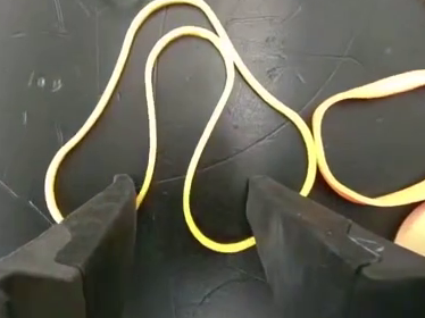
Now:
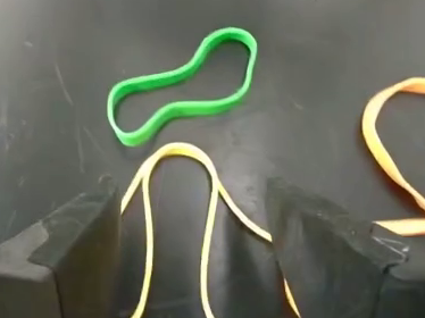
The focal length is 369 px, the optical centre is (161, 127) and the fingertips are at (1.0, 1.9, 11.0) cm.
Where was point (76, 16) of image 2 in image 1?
out of view
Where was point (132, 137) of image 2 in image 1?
out of view
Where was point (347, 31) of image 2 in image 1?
out of view
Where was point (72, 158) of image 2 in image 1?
[48, 18]
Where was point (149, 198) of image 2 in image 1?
[148, 62]
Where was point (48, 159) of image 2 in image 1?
[18, 21]
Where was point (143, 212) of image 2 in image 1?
[140, 80]
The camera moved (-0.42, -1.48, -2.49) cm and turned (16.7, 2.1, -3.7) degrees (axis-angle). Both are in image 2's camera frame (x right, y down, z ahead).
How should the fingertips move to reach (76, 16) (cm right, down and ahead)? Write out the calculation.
Same point in image 1: out of view, so can't triangulate
Estimated depth ≈ 17.0 cm
Right of the camera = (x − centre x) × depth ÷ focal length = (76 − 161) × 17.0 ÷ 369 = -3.9 cm
Down from the camera = (y − centre y) × depth ÷ focal length = (16 − 127) × 17.0 ÷ 369 = -5.1 cm
From the fingertips = (right, down, depth) − fingertips = (-3.9, -5.1, 17.0) − (1.0, 1.9, 11.0) = (-4.9, -7.0, 6.0) cm
Is that point where the fingertips would close? no
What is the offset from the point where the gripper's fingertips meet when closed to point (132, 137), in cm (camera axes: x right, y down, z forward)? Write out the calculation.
Same point in image 1: out of view, so can't triangulate
Estimated depth ≈ 14.4 cm
Right of the camera = (x − centre x) × depth ÷ focal length = (132 − 161) × 14.4 ÷ 369 = -1.1 cm
Down from the camera = (y − centre y) × depth ÷ focal length = (137 − 127) × 14.4 ÷ 369 = 0.4 cm
From the fingertips = (right, down, depth) − fingertips = (-1.1, 0.4, 14.4) − (1.0, 1.9, 11.0) = (-2.1, -1.5, 3.4) cm
Is that point where the fingertips would close? no
